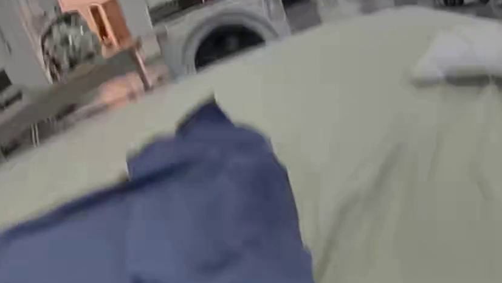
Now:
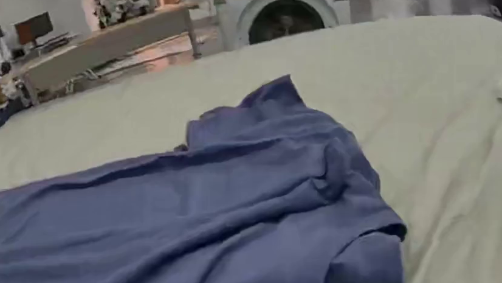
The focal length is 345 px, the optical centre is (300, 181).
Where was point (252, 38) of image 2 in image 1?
[198, 66]
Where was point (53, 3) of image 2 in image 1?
[8, 60]
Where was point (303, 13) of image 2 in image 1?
[246, 34]
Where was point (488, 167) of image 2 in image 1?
[397, 147]
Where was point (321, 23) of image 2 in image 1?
[262, 41]
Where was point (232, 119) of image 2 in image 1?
[166, 146]
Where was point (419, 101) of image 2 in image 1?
[337, 99]
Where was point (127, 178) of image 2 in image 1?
[81, 215]
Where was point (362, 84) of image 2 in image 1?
[287, 93]
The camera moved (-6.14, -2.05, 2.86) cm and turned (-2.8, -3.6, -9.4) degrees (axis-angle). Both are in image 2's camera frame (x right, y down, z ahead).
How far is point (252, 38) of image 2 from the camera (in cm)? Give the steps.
Same point in image 1: (198, 66)
Lens distortion: too large to triangulate
Estimated depth: about 150.8 cm
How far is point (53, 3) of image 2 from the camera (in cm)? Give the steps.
Same point in image 1: (8, 60)
Lens distortion: too large to triangulate
Estimated depth: about 463.1 cm
